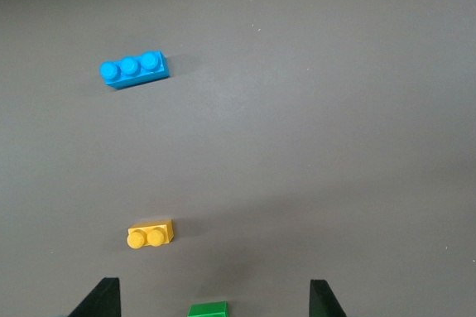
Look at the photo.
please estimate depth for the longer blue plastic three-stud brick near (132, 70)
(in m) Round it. It's roughly 0.48 meters from the lens.
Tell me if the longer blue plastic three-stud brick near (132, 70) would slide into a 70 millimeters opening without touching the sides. Yes
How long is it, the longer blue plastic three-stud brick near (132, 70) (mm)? Approximately 97 millimeters.
